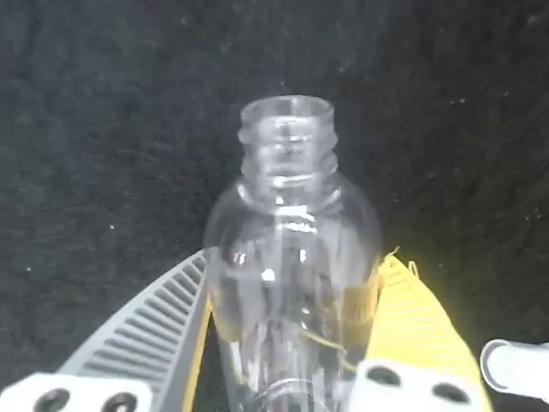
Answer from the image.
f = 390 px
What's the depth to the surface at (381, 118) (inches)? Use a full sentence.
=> From the lens, the surface at (381, 118) is about 3.9 inches away.
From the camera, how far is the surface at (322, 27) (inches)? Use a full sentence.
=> In this image, the depth of the surface at (322, 27) is roughly 3.5 inches.
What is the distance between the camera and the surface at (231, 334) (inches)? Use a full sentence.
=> Looking through the camera, the surface at (231, 334) is about 4.3 inches away.
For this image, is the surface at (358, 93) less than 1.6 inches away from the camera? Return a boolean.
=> false
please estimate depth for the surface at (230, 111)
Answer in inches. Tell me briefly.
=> The depth at the surface at (230, 111) is 3.9 inches.
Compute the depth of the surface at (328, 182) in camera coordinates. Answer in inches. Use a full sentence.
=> The camera is separated from the surface at (328, 182) by 4.1 inches.
